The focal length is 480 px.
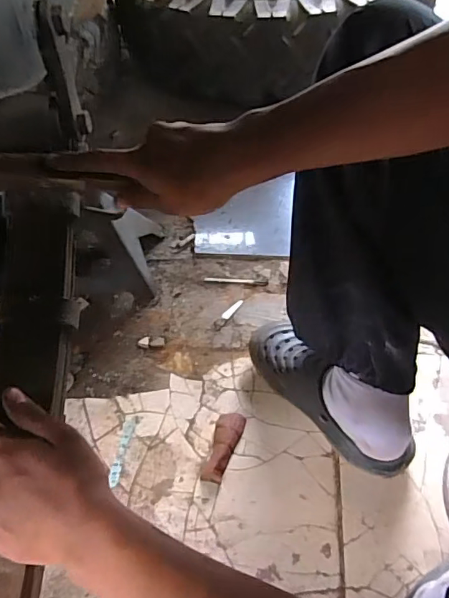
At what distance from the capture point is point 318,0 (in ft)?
3.133

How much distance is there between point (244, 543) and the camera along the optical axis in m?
0.573

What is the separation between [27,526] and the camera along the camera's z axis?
34.0 cm

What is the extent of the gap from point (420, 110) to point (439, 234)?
0.163 m

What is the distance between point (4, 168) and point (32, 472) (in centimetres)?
27.6

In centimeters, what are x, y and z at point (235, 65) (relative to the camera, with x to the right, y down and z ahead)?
(2.0, -47.1, 99.7)

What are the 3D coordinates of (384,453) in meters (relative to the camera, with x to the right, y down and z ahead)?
(0.190, 0.185, 0.574)

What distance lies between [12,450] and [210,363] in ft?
1.351

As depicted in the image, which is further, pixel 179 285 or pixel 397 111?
pixel 179 285

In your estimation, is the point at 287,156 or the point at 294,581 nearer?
the point at 287,156

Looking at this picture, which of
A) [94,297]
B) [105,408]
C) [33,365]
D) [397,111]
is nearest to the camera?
[397,111]

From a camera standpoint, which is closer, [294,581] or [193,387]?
[294,581]

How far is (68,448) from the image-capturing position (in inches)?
14.10

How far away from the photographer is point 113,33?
111.3 centimetres

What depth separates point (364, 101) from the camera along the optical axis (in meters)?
0.358

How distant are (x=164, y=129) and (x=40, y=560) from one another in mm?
358

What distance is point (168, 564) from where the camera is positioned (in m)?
0.286

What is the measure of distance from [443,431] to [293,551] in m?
0.250

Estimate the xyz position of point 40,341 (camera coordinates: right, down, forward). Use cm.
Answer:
(-17.3, 4.1, 44.7)

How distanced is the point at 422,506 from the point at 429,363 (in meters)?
0.206

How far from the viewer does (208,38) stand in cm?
97.3

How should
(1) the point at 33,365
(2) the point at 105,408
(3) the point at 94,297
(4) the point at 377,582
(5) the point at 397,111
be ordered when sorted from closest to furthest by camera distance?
(5) the point at 397,111
(1) the point at 33,365
(4) the point at 377,582
(2) the point at 105,408
(3) the point at 94,297

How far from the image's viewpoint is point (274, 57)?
3.226 feet
